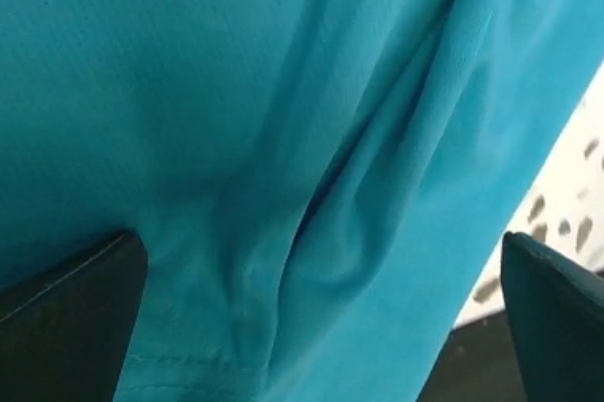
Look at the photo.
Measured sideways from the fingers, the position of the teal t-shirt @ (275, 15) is 0.9 cm left.
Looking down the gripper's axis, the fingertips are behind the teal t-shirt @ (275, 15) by 3.3 cm.
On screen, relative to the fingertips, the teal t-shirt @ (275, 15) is higher.
